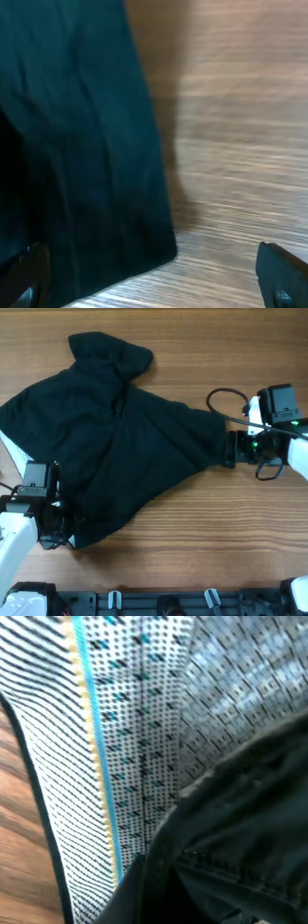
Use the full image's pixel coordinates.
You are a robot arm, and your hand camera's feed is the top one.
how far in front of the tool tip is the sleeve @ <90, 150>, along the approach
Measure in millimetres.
61 millimetres
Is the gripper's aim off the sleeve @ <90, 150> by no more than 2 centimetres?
nope
